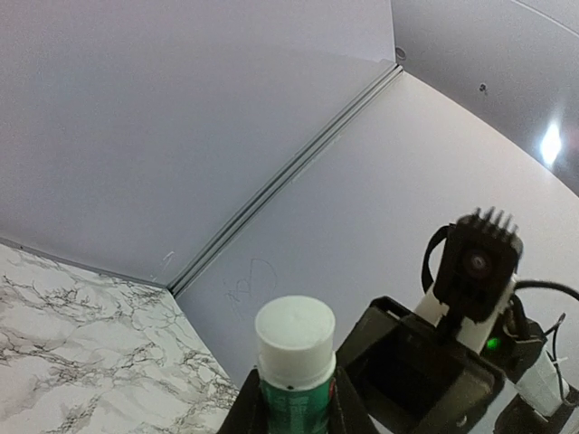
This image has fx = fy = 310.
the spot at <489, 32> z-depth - 141.5 cm
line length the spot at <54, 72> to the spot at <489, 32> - 218.1 cm
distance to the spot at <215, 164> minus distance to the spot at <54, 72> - 34.8 cm
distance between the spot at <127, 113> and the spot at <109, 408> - 44.5 cm
